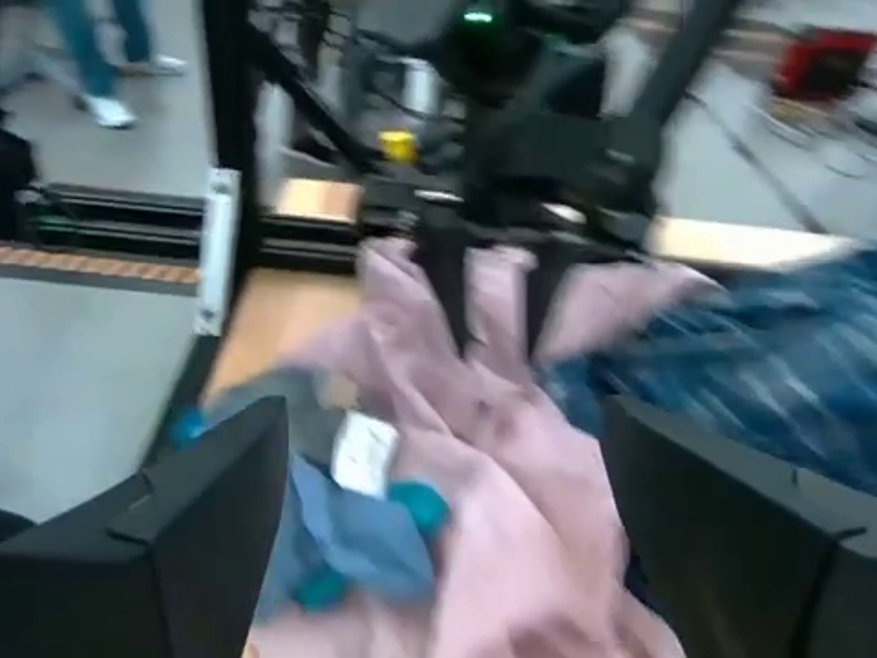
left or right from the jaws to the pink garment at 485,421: right
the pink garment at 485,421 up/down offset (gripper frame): down: 15.3 cm
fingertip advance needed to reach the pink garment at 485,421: 27.5 cm
